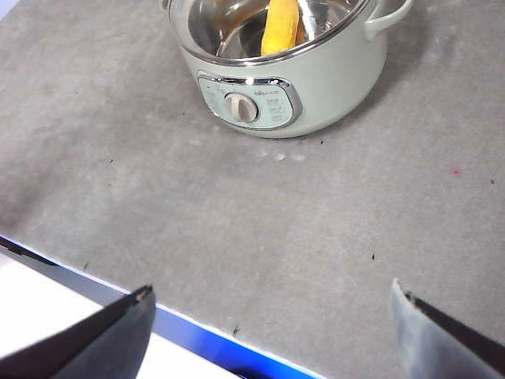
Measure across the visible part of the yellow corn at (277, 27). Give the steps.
Physical size: about 4.0 cm
Edges: (265, 25), (296, 30)
Size in pixels = sqrt((296 - 265)^2 + (30 - 25)^2) = 31 px
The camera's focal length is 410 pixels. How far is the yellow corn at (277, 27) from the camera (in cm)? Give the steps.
Depth = focal length * physical size / size in pixels = 410 * 4.0 / 31 = 52.9 cm
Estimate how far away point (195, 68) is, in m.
0.458
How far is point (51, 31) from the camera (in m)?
0.772
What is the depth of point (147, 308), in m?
0.118
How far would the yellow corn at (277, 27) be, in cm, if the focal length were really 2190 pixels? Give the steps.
Depth = focal length * physical size / size in pixels = 2190 * 4.0 / 31 = 282.6 cm
